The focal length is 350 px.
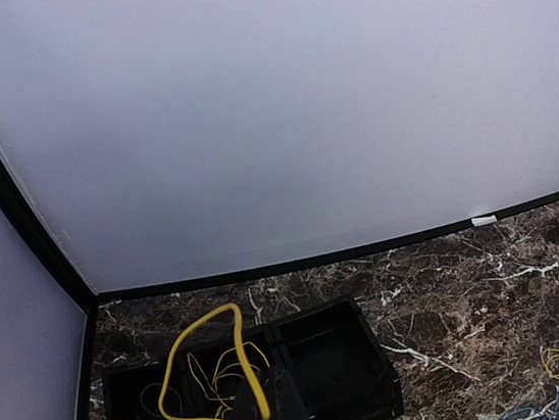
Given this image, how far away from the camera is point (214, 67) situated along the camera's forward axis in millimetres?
371

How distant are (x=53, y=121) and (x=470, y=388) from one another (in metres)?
0.677

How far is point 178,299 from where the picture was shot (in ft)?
1.873

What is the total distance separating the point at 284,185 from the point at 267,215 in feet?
0.201

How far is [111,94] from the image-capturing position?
363 mm

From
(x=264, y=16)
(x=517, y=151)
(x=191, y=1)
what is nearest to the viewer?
(x=191, y=1)

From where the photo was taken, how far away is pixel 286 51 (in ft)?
1.226

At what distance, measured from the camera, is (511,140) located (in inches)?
21.31

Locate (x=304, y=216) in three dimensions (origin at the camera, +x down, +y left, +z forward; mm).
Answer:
(10, -40, 563)

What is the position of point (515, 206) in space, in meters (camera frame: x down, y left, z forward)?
(-0.003, -0.531, 0.664)

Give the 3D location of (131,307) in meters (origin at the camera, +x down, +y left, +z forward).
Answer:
(0.173, 0.260, 0.564)

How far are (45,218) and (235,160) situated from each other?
317 millimetres

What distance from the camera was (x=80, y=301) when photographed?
0.578 m

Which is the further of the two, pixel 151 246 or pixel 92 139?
pixel 151 246

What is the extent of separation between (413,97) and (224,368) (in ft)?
1.521

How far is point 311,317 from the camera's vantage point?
0.460m

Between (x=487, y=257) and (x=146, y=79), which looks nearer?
(x=146, y=79)

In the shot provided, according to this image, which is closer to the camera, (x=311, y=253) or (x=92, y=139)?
(x=92, y=139)

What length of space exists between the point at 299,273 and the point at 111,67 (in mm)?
432

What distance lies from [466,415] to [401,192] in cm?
37.1

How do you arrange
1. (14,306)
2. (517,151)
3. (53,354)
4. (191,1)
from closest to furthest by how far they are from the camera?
(191,1), (14,306), (53,354), (517,151)

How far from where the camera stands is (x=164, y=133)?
1.361 ft

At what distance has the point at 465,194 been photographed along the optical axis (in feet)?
2.012
